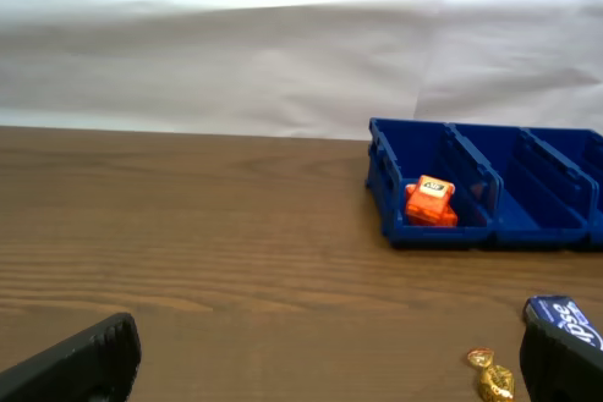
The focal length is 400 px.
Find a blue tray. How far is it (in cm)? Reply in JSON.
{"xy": [554, 188], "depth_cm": 43.2}
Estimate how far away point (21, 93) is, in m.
0.57
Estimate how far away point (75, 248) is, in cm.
36.6
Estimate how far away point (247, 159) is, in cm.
54.8
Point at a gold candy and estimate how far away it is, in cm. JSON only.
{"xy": [497, 381], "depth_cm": 27.0}
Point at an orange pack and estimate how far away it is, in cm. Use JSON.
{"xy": [429, 211], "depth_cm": 39.3}
